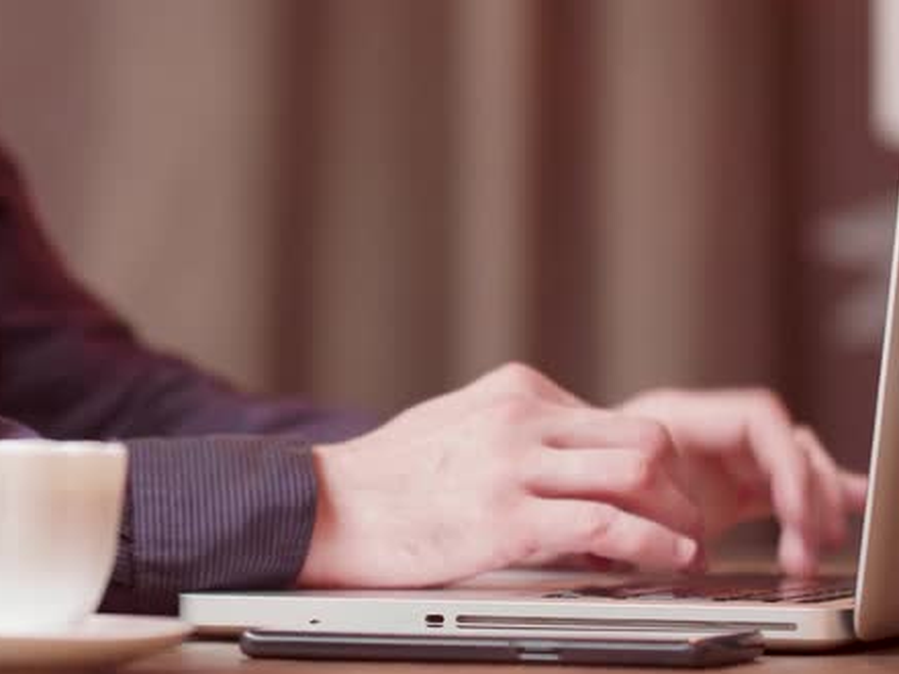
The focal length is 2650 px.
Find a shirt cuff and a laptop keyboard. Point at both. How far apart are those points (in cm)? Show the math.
Shirt cuff: at (215, 515), depth ≈ 94.0 cm
Laptop keyboard: at (720, 591), depth ≈ 97.9 cm
Gap across the image ≈ 18.6 cm
Depth gap = 97.9 - 94.0 = 3.9 cm
Total distance = √(gap across the image² + depth gap²) = √(18.6² + 3.9²) = 19.0 cm
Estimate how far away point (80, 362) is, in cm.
144.5
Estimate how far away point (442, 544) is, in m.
0.97
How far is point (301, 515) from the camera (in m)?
0.95
